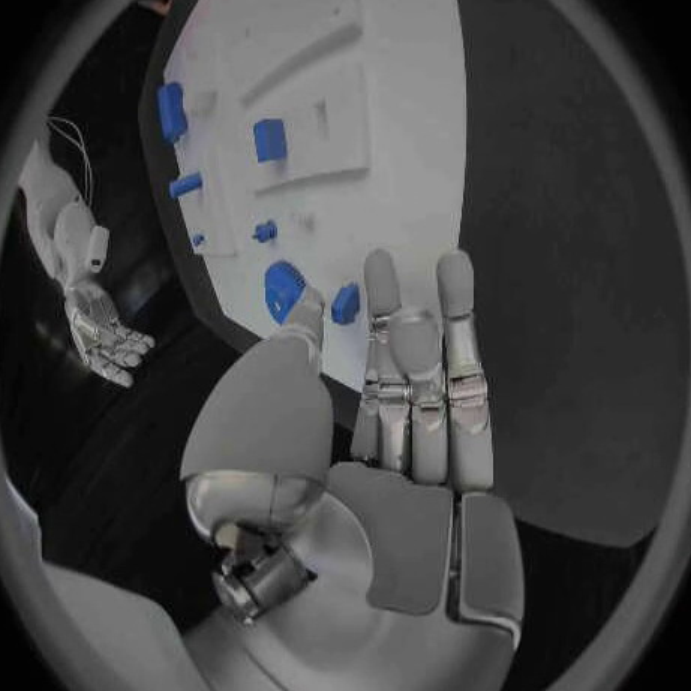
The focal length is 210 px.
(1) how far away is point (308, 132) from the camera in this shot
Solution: 9.8 cm
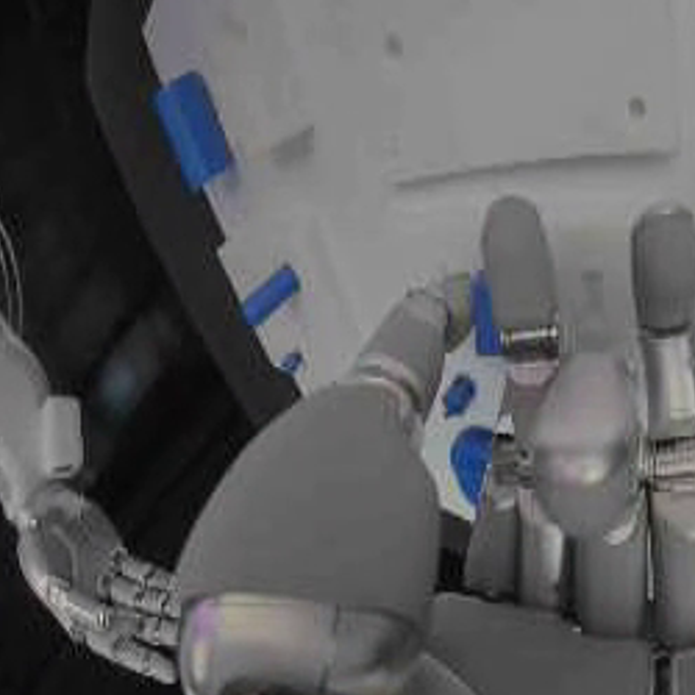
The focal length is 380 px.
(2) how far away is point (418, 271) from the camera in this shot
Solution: 16.9 cm
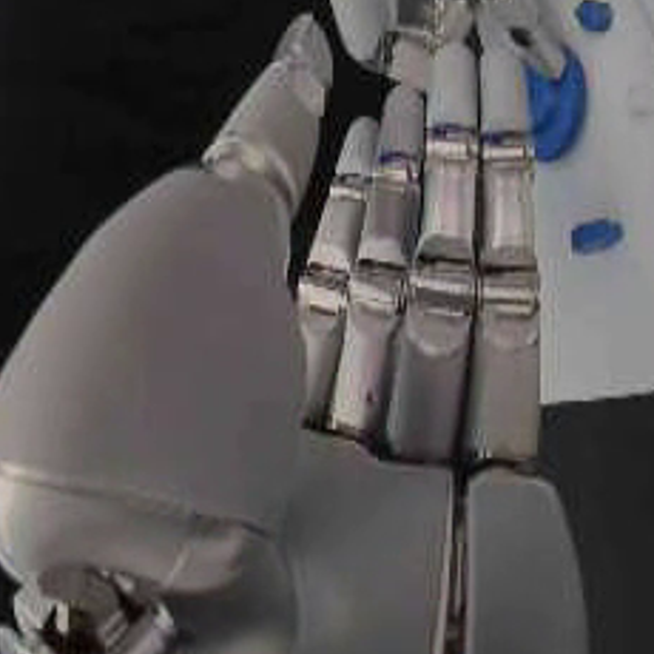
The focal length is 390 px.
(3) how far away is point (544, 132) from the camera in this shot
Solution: 21.2 cm
